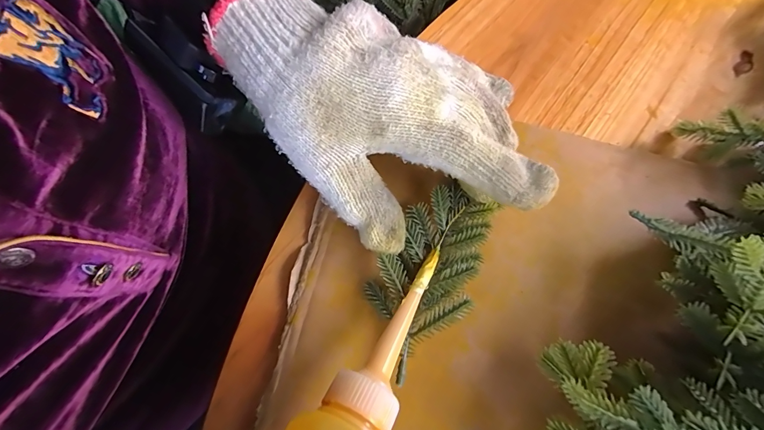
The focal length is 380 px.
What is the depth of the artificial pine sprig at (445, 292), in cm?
19.8
